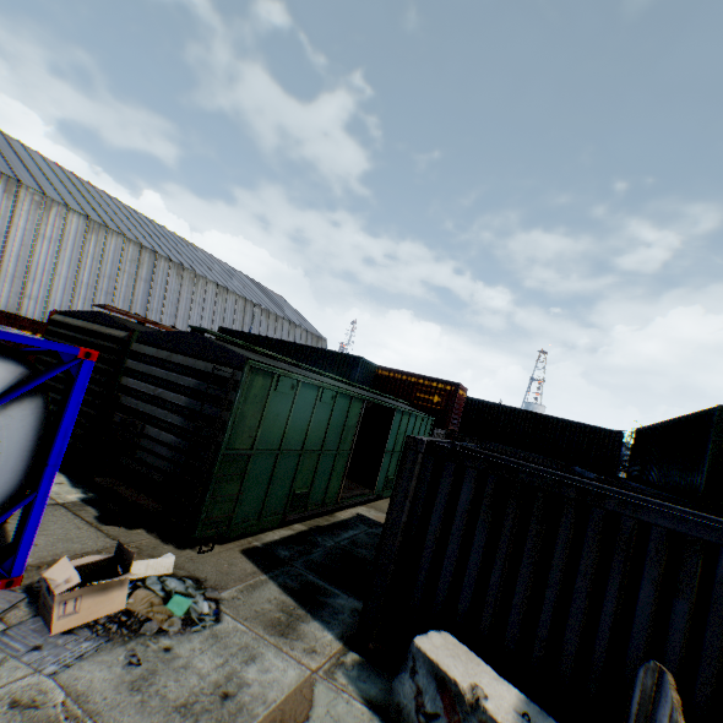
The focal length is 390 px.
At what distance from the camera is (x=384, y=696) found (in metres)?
4.57

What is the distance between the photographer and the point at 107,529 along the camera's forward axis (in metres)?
6.84

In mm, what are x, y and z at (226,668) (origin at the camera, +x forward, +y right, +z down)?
(4381, -1528, 3469)

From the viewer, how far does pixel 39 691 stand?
3.55 m

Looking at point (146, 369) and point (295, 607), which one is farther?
point (146, 369)

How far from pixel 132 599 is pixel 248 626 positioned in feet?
5.08

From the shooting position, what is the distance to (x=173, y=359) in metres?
7.80

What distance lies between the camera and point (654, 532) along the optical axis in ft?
13.9

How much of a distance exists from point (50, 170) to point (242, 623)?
139 ft

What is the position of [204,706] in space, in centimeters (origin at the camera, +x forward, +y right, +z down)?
(382, -155, 340)

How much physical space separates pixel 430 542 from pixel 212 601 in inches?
128

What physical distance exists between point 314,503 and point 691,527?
7.85m

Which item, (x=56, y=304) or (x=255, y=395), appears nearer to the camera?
(x=255, y=395)

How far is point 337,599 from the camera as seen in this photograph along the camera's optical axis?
651 cm

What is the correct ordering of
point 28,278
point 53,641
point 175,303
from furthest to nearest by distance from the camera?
point 175,303
point 28,278
point 53,641

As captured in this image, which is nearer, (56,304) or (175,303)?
(56,304)

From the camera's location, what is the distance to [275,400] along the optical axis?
789 centimetres

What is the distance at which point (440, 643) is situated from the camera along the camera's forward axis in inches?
173

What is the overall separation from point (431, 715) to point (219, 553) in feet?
14.9

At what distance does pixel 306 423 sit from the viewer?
29.7ft

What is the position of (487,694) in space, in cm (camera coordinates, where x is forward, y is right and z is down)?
(375, 123, 326)

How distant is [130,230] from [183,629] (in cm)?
3832

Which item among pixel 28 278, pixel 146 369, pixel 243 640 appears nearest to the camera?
pixel 243 640
